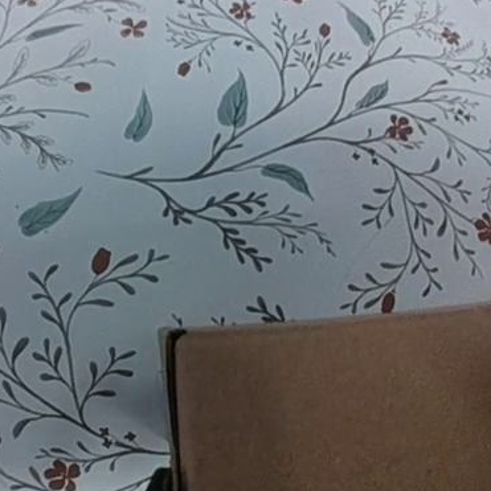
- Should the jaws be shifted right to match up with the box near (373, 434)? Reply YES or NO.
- YES
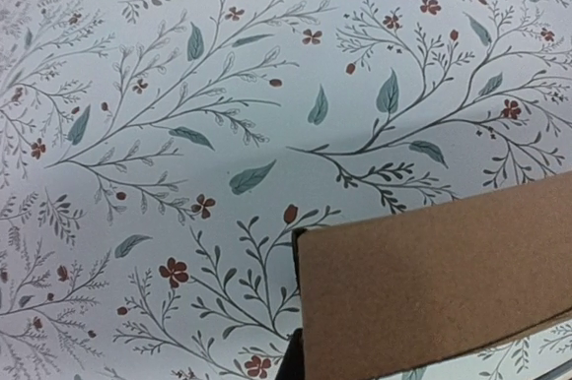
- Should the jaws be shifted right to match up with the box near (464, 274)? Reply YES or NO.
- YES
